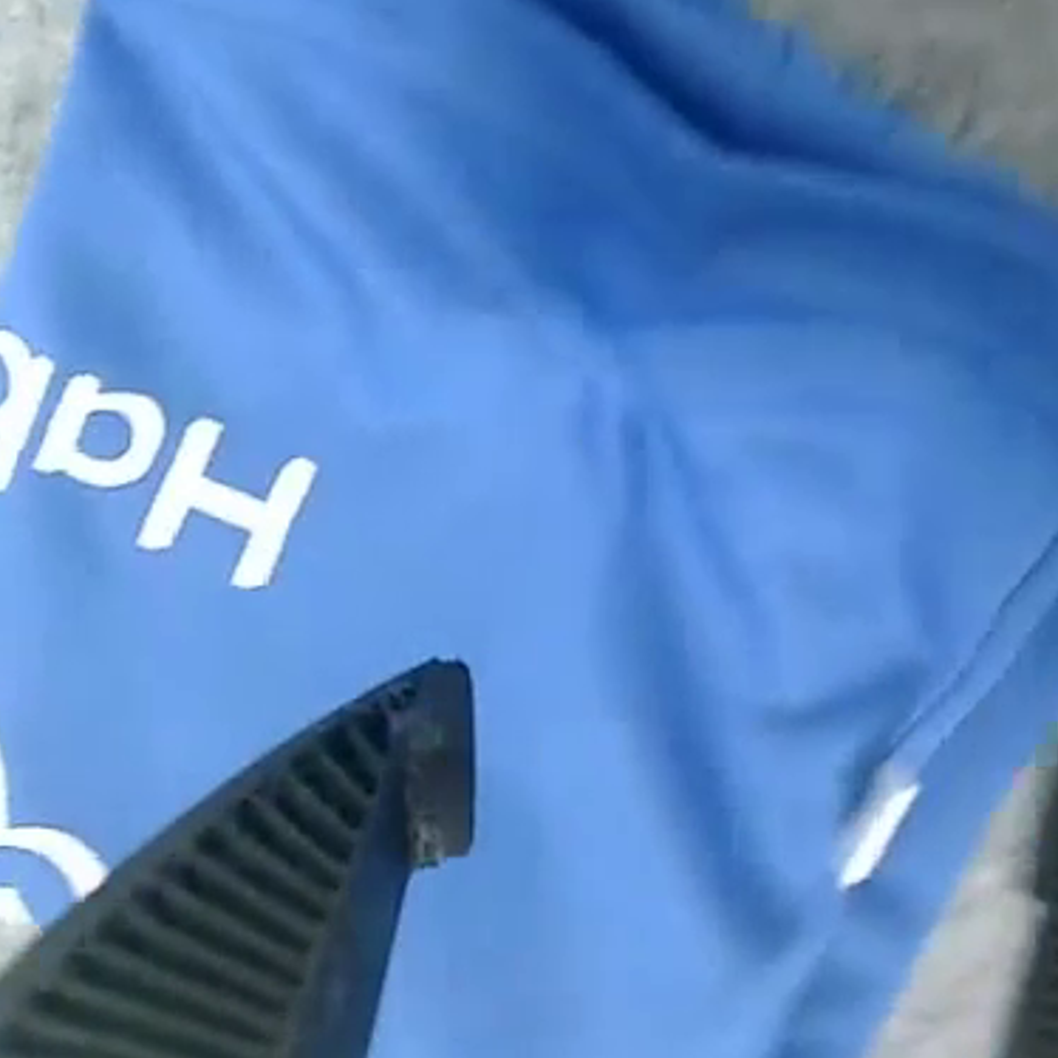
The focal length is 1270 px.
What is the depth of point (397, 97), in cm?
16.8
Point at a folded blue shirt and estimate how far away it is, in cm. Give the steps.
Location: (567, 386)
Endpoints: (17, 232), (1006, 787)
Span in pixels = sqrt((1006 - 17)^2 + (787 - 232)^2) = 1134 px
Physical span: about 16.1 cm
Depth = focal length * physical span / span in pixels = 1270 * 16.1 / 1134 = 18.0 cm
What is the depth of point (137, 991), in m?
0.087
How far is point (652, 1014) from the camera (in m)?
0.199
